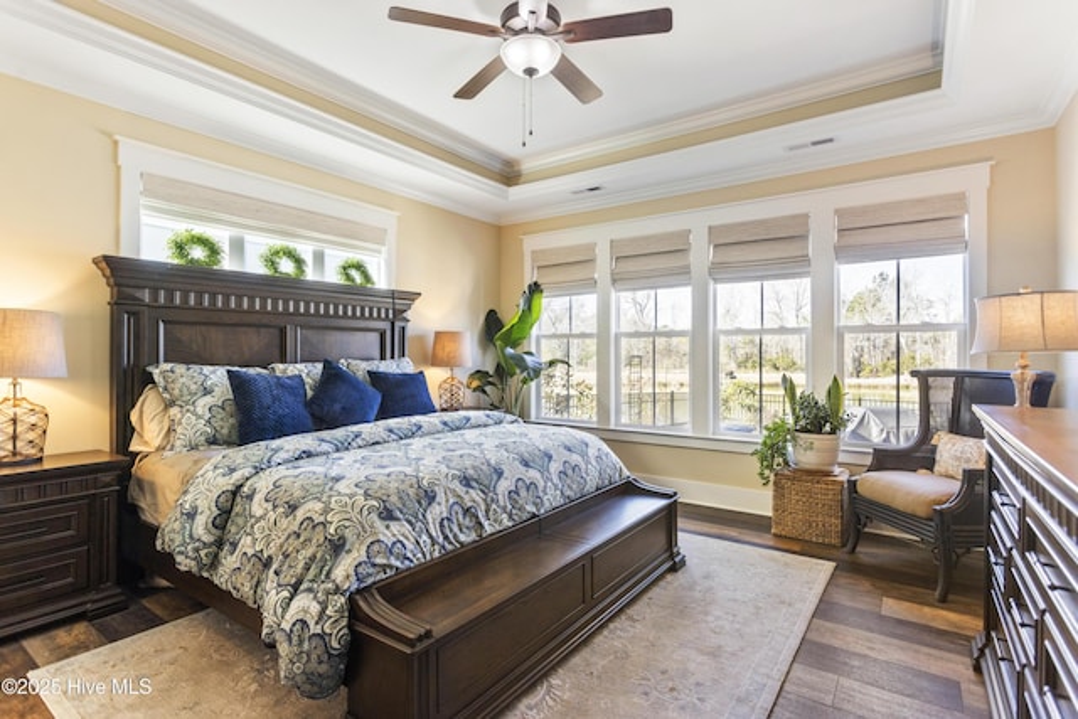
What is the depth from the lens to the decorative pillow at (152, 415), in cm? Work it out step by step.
Edges: (151, 384), (149, 453)
Actual size parallel to the image plane ≈ 38.1 cm
Apparent size = √((151 − 149)² + (453 − 384)²) = 69 px
Focal length ≈ 540 px
Depth = focal length × actual size ÷ apparent size = 540 × 38.1 ÷ 69 = 298.2 cm
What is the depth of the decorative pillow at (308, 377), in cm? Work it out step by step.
Edges: (268, 369), (322, 367)
Actual size parallel to the image plane ≈ 35.5 cm
Apparent size = √((322 − 268)² + (369 − 367)²) = 54 px
Depth = focal length × actual size ÷ apparent size = 540 × 35.5 ÷ 54 = 355.0 cm
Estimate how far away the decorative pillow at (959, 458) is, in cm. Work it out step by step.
Edges: (934, 455), (985, 455)
Actual size parallel to the image plane ≈ 29.6 cm
Apparent size = 985 − 934 = 51 px
Depth = focal length × actual size ÷ apparent size = 540 × 29.6 ÷ 51 = 313.4 cm
